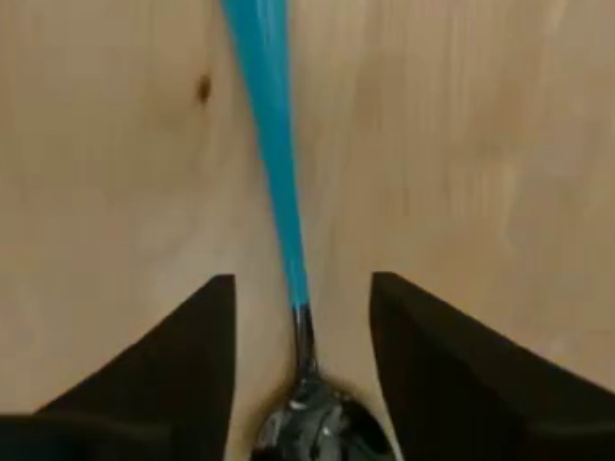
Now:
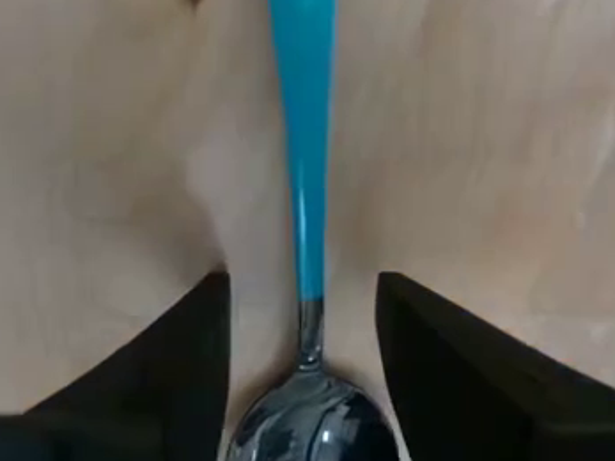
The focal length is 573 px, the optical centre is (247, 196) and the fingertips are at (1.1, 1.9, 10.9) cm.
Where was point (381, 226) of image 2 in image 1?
[350, 257]
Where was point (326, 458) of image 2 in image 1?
out of view
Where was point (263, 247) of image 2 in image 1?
[262, 273]
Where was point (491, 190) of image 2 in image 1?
[428, 221]
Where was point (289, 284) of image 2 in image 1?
[285, 301]
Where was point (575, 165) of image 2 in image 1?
[488, 201]
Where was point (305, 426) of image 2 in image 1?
[313, 428]
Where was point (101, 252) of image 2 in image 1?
[151, 284]
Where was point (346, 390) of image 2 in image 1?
[343, 399]
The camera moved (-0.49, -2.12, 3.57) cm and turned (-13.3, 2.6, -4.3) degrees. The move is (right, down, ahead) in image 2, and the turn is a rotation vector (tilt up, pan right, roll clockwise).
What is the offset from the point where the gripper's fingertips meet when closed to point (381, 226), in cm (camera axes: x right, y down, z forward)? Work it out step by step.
Same point in image 1: (350, 257)
Lens distortion: small
Corrected for the turn = (350, 257) rotated by (13.3, -2.6, 4.3) degrees = (324, 130)
Parallax in y = 130 - 226 = -96 px
Pixels from centre = 130 - 196 = -66 px
Depth = (focal length × move down - pixels from centre × move ahead) / parallax = (573 × (-2.12) - (-66) × 3.57) / (-96) = (-1214.76 - (-235.62)) / (-96) = -979.14 / (-96) = 10.2 cm
Right of the camera = (x - centre x) × depth / focal length = (381 - 247) × 10.2 / 573 = 2.4 cm
Down from the camera = (y - centre y) × depth / focal length = (226 - 196) × 10.2 / 573 = 0.5 cm
From the fingertips = (right, down, depth) - fingertips = (2.4, 0.5, 10.2) - (1.1, 1.9, 10.9) = (1.3, -1.4, -0.7) cm
Between the fingers? maybe
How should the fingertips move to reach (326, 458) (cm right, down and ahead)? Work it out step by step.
Same point in image 1: out of view, so can't triangulate
Depth by eye ≈ 11.4 cm
Right of the camera = (x - centre x) × depth / focal length = (326 - 247) × 11.4 / 573 = 1.6 cm
Down from the camera = (y - centre y) × depth / focal length = (458 - 196) × 11.4 / 573 = 5.2 cm
From the fingertips = (right, down, depth) - fingertips = (1.6, 5.2, 11.4) - (1.1, 1.9, 10.9) = (0.5, 3.3, 0.5) cm
Between the fingers? no
